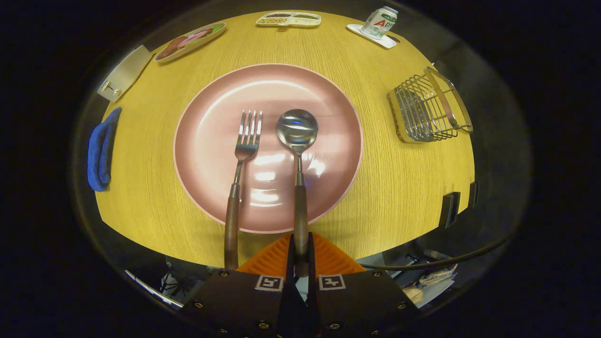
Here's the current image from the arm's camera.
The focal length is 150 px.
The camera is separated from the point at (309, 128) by 16 cm.
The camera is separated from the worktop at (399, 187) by 19 cm.
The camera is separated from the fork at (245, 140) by 16 cm.
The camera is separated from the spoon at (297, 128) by 16 cm.
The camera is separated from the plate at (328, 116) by 17 cm.
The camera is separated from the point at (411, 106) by 16 cm.
